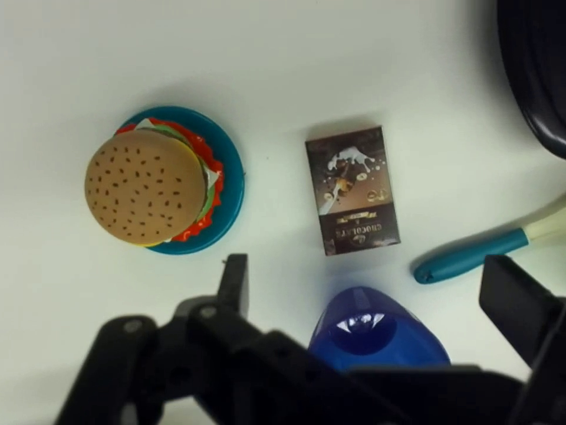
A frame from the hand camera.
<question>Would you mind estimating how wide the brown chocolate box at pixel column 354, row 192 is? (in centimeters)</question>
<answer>4.7 centimeters or so.</answer>
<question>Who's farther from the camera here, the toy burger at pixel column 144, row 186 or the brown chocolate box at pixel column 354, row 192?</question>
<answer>The brown chocolate box.</answer>
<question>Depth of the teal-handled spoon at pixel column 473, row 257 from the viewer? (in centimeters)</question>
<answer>27.8 centimeters.</answer>
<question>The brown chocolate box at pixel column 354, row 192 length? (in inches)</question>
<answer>around 2.9 inches</answer>
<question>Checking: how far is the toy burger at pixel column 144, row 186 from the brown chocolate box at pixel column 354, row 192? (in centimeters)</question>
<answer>Roughly 12.5 centimeters in a straight line.</answer>
